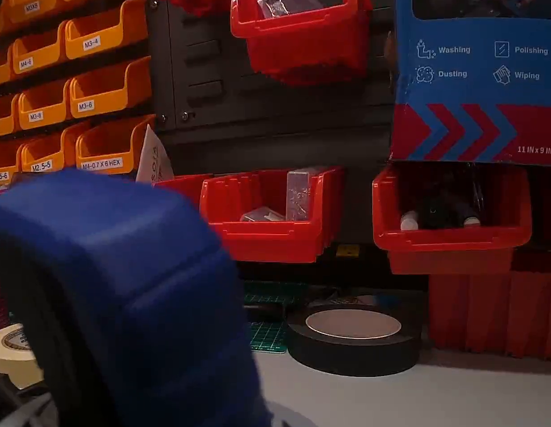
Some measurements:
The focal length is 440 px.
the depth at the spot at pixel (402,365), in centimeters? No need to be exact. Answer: 35 cm
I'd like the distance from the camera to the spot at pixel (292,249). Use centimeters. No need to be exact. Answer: 37 cm
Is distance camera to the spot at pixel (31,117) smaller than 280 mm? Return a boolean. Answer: false
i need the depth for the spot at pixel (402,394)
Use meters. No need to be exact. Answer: 0.31 m
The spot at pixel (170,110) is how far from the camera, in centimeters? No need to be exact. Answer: 58 cm
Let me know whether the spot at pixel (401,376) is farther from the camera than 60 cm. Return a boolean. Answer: false
